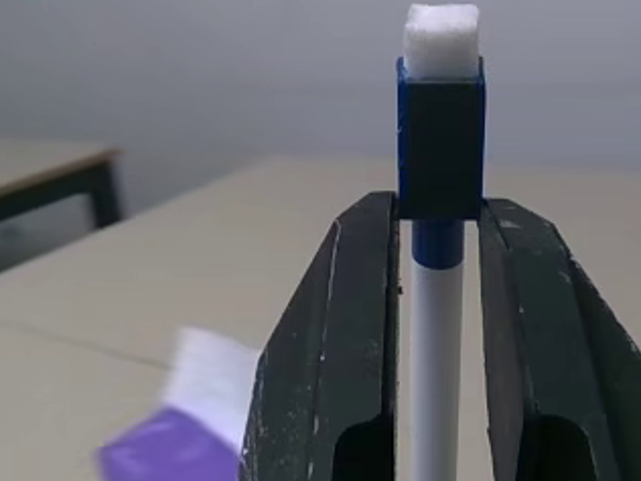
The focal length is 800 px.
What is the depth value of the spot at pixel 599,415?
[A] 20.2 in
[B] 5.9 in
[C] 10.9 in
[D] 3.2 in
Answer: D
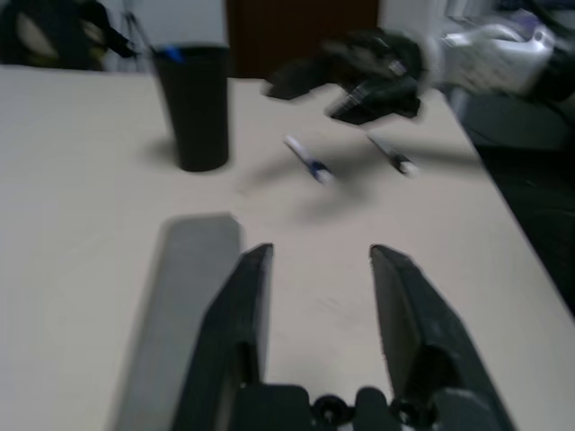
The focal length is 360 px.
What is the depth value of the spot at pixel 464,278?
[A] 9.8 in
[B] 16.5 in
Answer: A
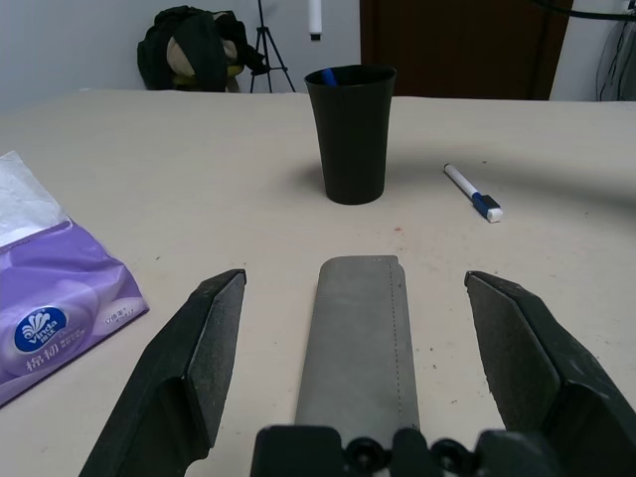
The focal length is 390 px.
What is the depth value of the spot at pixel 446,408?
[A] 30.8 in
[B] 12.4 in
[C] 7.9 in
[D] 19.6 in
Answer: C
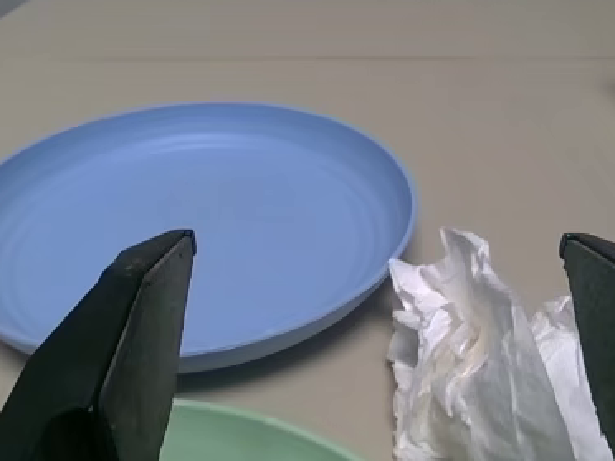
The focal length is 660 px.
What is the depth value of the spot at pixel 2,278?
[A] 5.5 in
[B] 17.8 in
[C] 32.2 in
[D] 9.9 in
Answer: D
